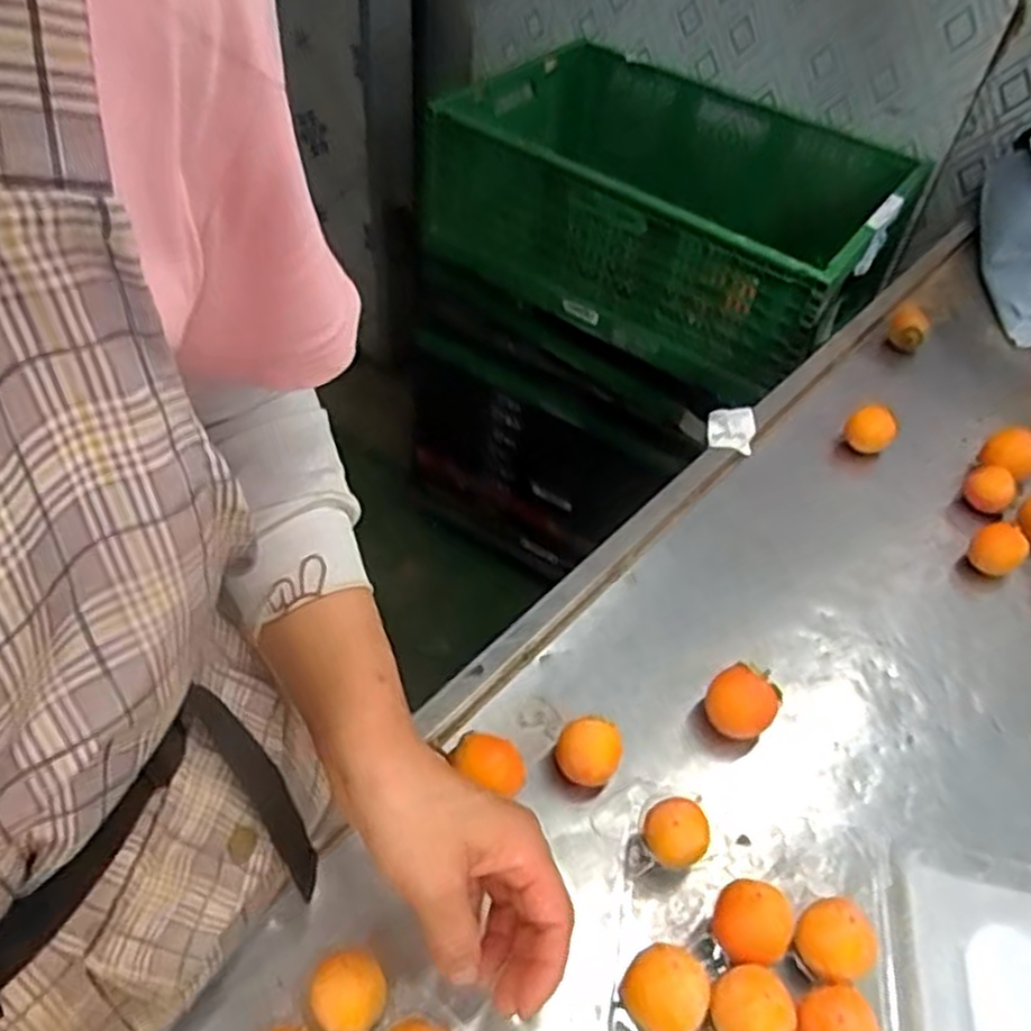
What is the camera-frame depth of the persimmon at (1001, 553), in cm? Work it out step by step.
Opposite edges: (972, 568), (1021, 530)
True size parallel to the image plane ≈ 5.1 cm
Size in the image = √((1021 − 972)² + (568 − 530)²) = 62 px
Focal length ≈ 840 px
Distance = focal length × true size ÷ size in the image = 840 × 5.1 ÷ 62 = 69.1 cm
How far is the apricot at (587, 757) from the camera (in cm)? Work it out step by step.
Opposite edges: (587, 715), (587, 790)
True size parallel to the image plane ≈ 4.8 cm
Size in the image = 790 − 715 = 75 px
Distance = focal length × true size ÷ size in the image = 840 × 4.8 ÷ 75 = 53.8 cm
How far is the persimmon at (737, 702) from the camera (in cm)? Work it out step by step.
Opposite edges: (713, 730), (767, 676)
True size parallel to the image plane ≈ 5.3 cm
Size in the image = √((767 − 713)² + (730 − 676)²) = 76 px
Distance = focal length × true size ÷ size in the image = 840 × 5.3 ÷ 76 = 58.6 cm
